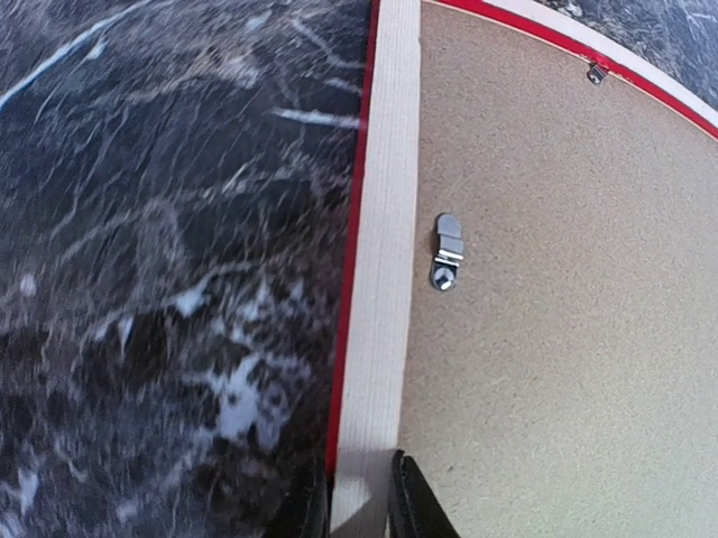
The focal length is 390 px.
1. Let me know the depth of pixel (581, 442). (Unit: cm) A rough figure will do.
11cm
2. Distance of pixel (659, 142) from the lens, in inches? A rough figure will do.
6in
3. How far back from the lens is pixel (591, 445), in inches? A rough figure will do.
4in
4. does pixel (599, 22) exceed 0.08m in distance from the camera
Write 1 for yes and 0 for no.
1
